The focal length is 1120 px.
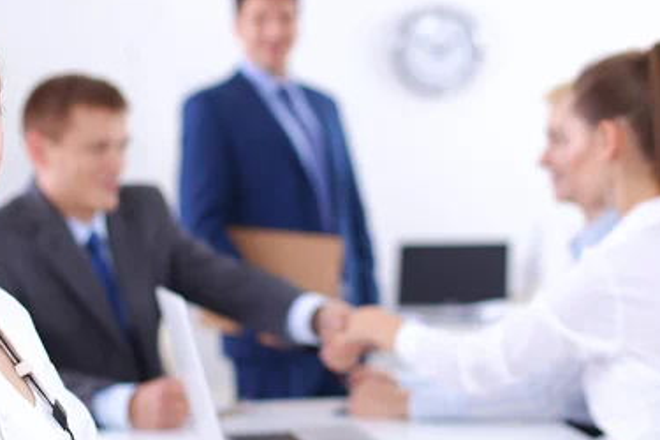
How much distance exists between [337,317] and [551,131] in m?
0.68

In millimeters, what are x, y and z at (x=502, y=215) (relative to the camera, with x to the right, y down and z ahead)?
(811, -20, 5269)

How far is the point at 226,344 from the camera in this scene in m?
3.49

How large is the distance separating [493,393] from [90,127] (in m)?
1.10

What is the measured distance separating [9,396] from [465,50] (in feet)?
13.8

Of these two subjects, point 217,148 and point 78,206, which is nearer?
point 78,206

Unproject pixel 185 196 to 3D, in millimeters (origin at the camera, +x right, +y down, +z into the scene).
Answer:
(-446, -73, 3445)

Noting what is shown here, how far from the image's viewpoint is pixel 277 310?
2682mm

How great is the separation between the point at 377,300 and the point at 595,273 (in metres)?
1.74

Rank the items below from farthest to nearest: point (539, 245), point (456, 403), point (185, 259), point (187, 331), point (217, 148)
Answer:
1. point (539, 245)
2. point (217, 148)
3. point (185, 259)
4. point (456, 403)
5. point (187, 331)

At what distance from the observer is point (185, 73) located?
16.3 feet

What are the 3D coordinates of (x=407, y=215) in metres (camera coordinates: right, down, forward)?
(0.36, -0.02, 5.20)

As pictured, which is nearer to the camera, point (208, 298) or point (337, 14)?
point (208, 298)

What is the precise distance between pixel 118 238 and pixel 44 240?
21 centimetres

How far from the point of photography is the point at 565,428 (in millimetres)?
2175

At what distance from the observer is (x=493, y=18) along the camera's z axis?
526 centimetres

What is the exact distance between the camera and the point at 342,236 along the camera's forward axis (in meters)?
3.66

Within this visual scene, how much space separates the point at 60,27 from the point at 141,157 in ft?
2.35

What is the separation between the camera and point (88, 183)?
2.50 metres

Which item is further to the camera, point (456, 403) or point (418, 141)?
point (418, 141)

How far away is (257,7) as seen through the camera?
142 inches

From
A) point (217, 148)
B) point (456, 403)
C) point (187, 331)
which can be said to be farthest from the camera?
point (217, 148)

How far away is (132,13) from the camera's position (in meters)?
4.41
